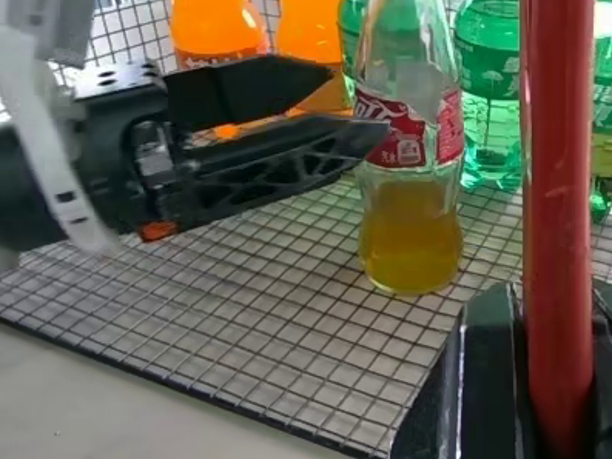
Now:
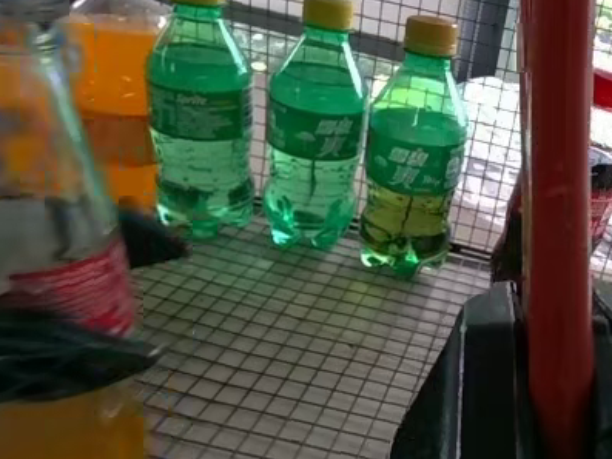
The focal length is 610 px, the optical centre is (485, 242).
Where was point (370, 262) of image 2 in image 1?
hidden
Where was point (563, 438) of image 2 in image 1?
on the gripper
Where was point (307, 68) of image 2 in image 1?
[492, 2]
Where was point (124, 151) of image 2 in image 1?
[320, 98]
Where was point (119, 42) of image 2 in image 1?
out of view
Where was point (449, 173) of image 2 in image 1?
out of view
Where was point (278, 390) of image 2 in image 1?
hidden
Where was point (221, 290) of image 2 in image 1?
hidden
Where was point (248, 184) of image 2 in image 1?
hidden
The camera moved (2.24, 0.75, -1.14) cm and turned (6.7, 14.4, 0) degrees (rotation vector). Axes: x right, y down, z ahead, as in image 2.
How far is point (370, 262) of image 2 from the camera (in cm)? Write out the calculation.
Match in image 1: hidden, so can't triangulate
Estimated depth ≈ 38.4 cm
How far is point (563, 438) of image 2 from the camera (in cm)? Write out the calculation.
Match in image 1: it moves with the camera, so can't triangulate
Estimated depth ≈ 6.5 cm
